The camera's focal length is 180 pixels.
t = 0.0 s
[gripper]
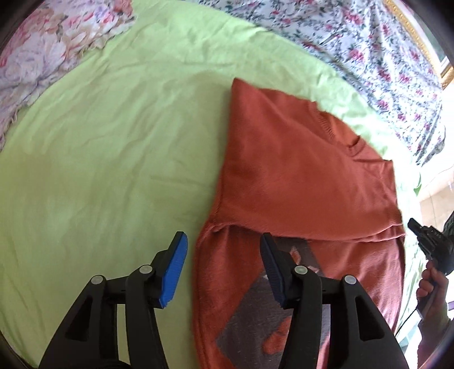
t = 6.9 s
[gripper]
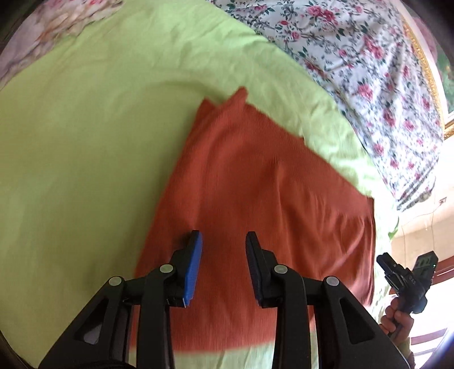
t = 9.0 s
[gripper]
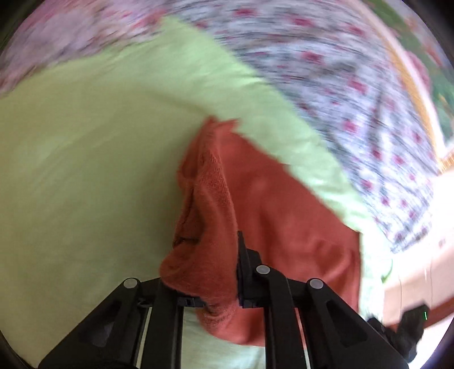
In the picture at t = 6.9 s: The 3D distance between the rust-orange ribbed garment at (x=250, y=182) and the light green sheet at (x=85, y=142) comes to 170 millimeters.
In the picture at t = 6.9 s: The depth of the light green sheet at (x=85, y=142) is 120 millimeters.
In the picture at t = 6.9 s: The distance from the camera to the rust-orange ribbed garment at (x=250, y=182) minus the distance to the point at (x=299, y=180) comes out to -45 millimeters.
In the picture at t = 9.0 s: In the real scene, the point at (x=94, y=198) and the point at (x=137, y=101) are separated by 154 millimeters, point to point.
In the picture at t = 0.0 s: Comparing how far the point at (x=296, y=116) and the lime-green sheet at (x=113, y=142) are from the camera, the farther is the point at (x=296, y=116).
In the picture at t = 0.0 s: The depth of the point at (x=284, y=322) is 135 millimeters.
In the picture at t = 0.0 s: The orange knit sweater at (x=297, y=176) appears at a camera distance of 180 millimeters.
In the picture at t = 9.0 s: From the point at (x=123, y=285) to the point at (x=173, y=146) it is 178 millimeters.
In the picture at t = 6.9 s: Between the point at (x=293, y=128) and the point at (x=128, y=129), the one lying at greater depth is the point at (x=293, y=128).
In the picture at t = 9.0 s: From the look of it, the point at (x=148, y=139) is 195 millimeters from the camera.
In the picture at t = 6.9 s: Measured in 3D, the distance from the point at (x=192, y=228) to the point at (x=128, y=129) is 113 millimeters.
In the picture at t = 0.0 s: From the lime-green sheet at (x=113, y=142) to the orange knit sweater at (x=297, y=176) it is 204 millimeters.
